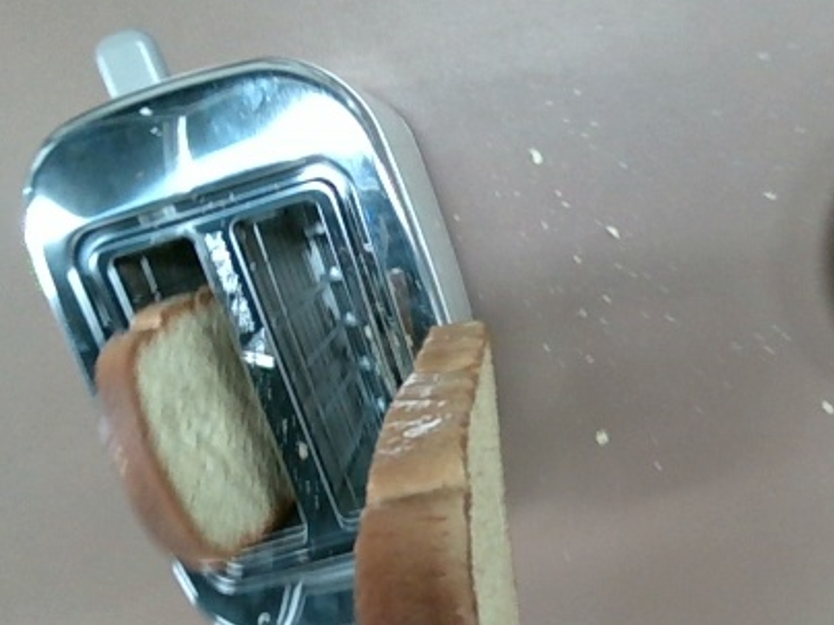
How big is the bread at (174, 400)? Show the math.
True size ≈ 10.3 cm
Endpoints: (140, 312), (235, 554)
Apparent size = √((235 - 140)² + (554 - 312)²) = 260 px
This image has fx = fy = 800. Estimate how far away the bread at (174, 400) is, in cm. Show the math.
Distance from the camera = focal length · true size / apparent size = 800 · 10.3 / 260 = 31.7 cm
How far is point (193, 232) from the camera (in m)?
0.31
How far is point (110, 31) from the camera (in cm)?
45.4
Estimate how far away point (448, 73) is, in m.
0.46
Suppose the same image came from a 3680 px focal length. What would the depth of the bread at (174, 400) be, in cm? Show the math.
Distance from the camera = focal length · true size / apparent size = 3680 · 10.3 / 260 = 145.8 cm
